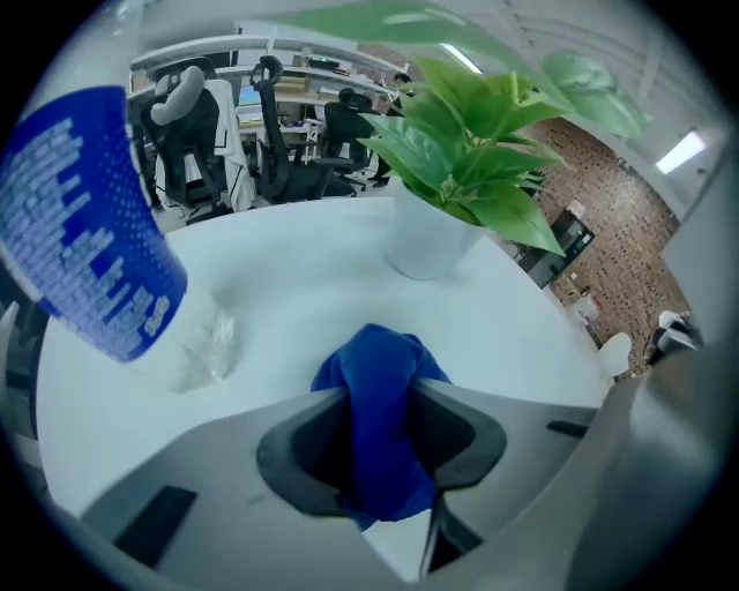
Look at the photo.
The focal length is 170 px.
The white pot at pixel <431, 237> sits 148 millimetres from the camera.
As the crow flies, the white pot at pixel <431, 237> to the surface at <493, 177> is 77 millimetres.
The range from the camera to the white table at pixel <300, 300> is 145 millimetres.
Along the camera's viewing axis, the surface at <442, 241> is 148 millimetres out.
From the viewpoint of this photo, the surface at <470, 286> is 221 millimetres away.
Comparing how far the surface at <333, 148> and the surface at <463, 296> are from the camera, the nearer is the surface at <463, 296>.
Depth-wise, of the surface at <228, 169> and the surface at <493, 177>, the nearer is the surface at <493, 177>.
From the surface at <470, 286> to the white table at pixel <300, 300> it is 211 millimetres.
